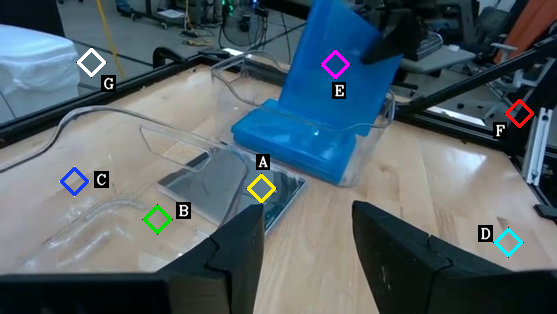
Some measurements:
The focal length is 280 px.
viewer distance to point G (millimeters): 2681
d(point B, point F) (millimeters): 693
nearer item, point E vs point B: point B
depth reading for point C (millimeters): 322
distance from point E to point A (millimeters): 209
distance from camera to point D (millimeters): 370
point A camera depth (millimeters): 370
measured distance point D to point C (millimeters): 550
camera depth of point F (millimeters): 569
